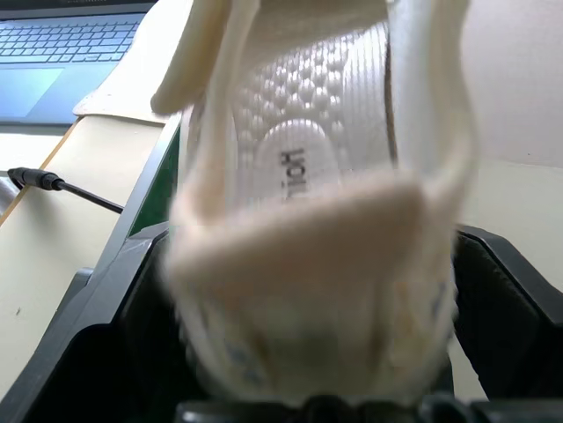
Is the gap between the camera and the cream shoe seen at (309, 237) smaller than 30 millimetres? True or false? false
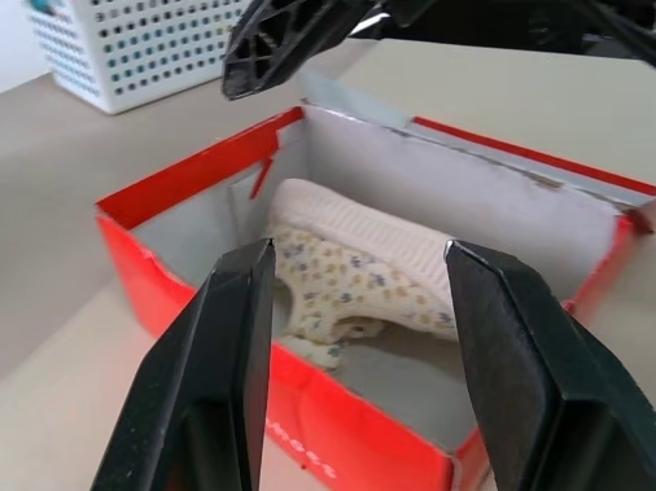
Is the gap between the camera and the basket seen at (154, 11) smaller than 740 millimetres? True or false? true
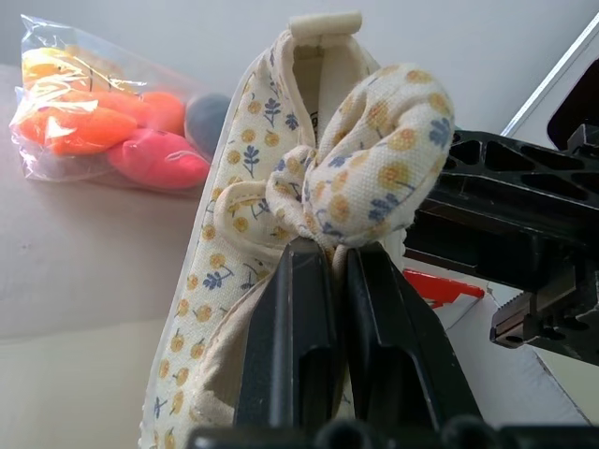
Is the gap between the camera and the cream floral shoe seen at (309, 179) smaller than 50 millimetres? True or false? false
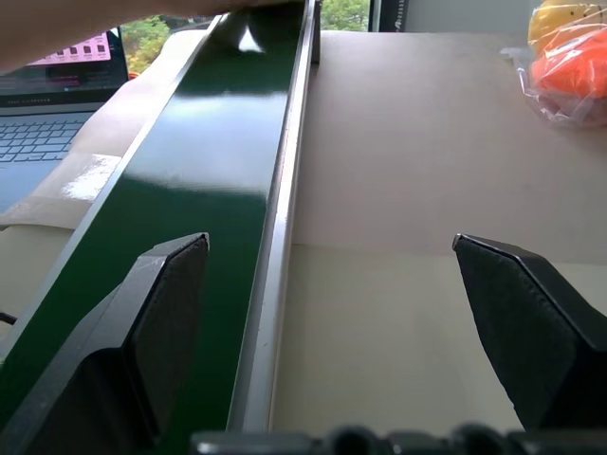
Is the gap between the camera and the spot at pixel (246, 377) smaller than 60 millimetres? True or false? false
